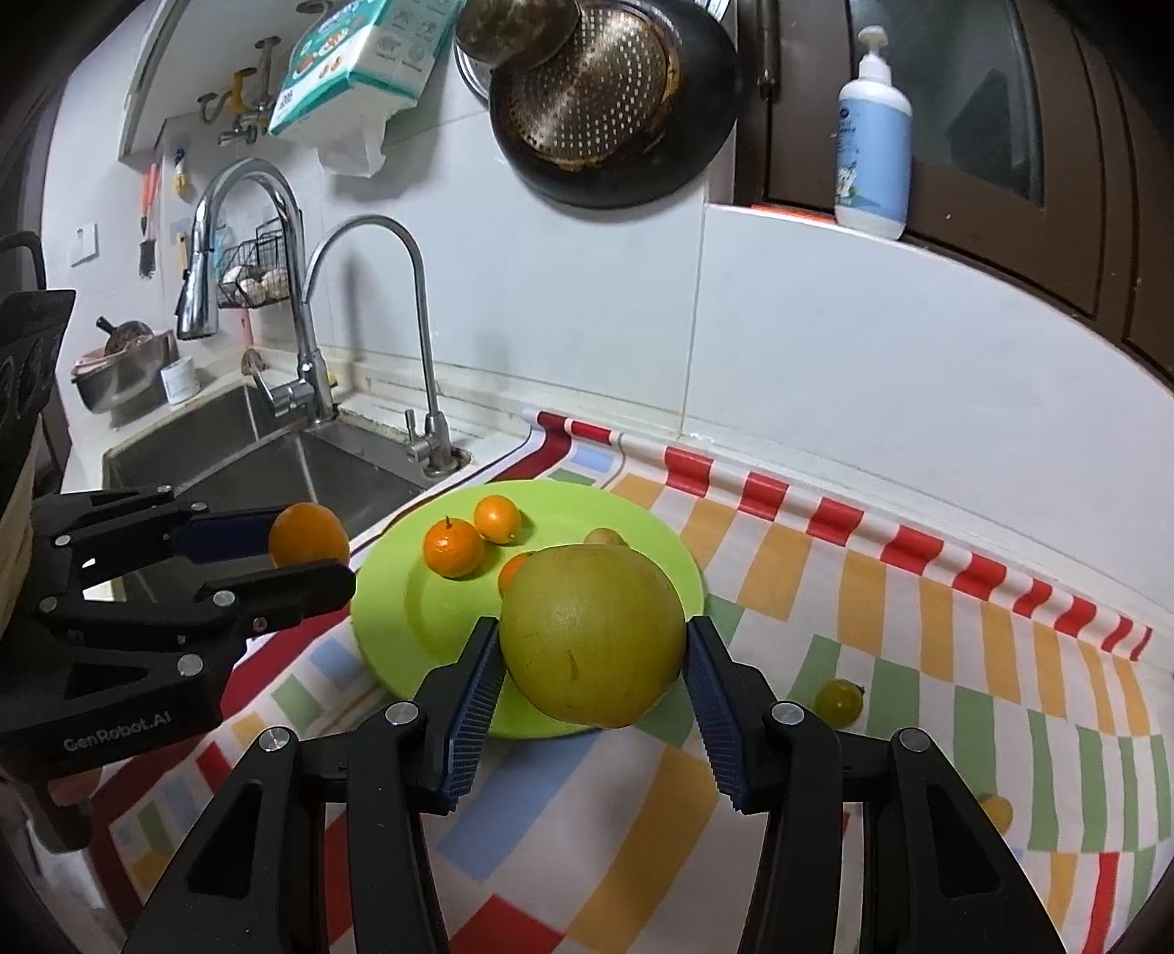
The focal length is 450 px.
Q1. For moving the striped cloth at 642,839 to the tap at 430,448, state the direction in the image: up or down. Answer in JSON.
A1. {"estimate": "up"}

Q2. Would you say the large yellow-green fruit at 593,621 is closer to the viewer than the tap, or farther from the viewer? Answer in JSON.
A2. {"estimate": "closer"}

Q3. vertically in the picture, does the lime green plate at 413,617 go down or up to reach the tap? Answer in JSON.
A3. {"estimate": "up"}

